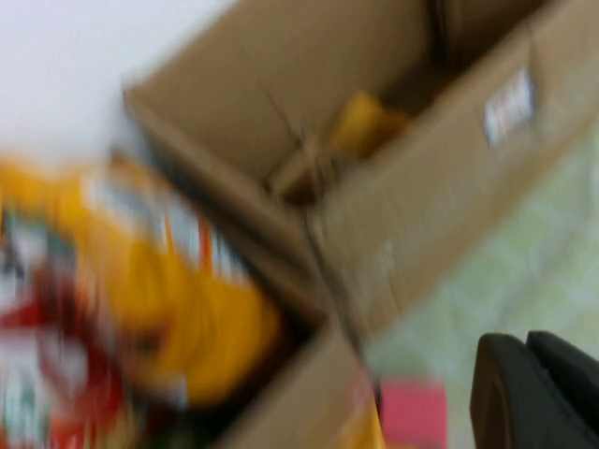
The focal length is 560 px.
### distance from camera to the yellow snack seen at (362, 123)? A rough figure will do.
50 cm.

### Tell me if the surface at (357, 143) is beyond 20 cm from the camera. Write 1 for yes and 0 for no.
1

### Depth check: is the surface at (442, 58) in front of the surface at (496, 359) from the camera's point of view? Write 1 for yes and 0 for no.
0

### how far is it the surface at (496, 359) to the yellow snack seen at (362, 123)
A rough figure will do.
That's roughly 42 cm.

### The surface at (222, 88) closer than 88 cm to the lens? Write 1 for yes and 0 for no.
1

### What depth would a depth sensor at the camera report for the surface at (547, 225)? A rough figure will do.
Estimated at 48 cm.

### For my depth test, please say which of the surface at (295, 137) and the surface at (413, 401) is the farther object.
That's the surface at (295, 137).

